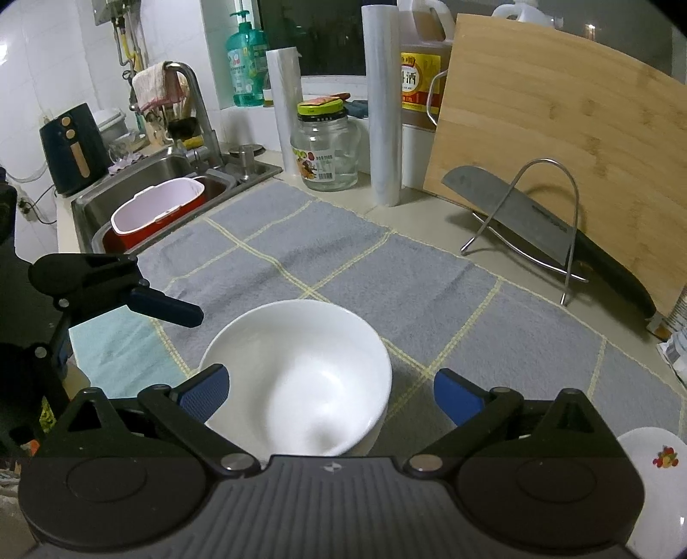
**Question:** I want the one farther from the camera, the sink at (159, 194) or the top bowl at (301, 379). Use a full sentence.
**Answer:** In this photo, of the sink at (159, 194) and the top bowl at (301, 379), the more distant one is the sink.

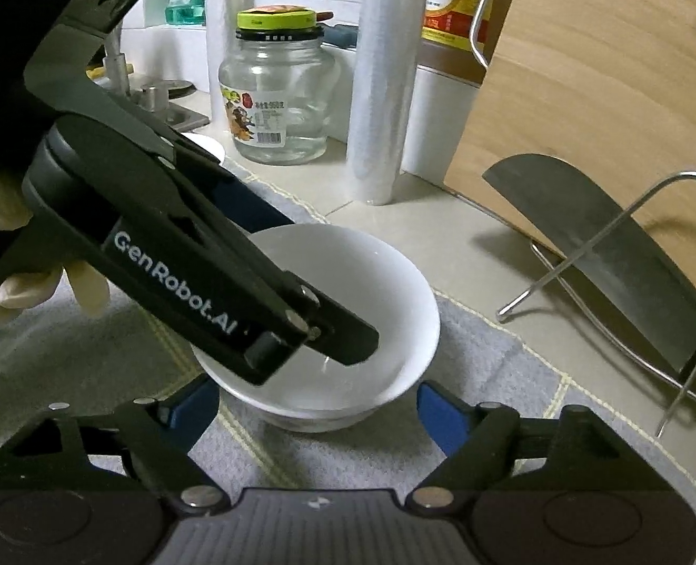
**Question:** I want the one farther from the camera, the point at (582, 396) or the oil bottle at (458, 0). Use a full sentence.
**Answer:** In this photo, of the point at (582, 396) and the oil bottle at (458, 0), the more distant one is the oil bottle at (458, 0).

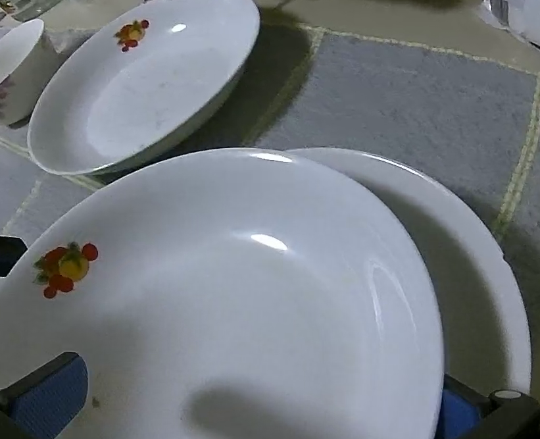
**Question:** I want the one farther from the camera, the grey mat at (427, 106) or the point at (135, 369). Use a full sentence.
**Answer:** In this photo, of the grey mat at (427, 106) and the point at (135, 369), the more distant one is the grey mat at (427, 106).

